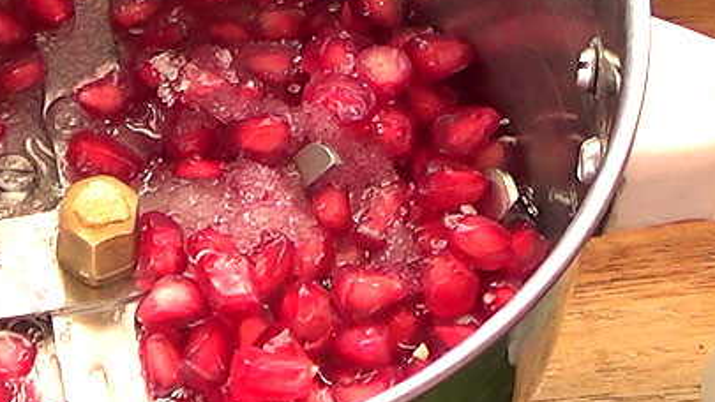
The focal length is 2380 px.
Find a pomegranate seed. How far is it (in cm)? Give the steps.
Location: (272, 374)
Edges: (232, 367), (311, 381)
Apparent size = sqrt((311 - 232)^2 + (381 - 367)^2) = 80 px
Actual size: about 1.1 cm
Distance = focal length * actual size / apparent size = 2380 * 1.1 / 80 = 32.7 cm
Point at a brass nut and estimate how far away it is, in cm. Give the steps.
Location: (97, 230)
Edges: (92, 286), (103, 175)
Apparent size = sqrt((103 - 92)^2 + (286 - 175)^2) = 112 px
Actual size: about 1.6 cm
Distance = focal length * actual size / apparent size = 2380 * 1.6 / 112 = 34.0 cm
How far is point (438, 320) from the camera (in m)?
0.344
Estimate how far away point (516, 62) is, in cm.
36.3
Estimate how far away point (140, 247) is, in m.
0.348
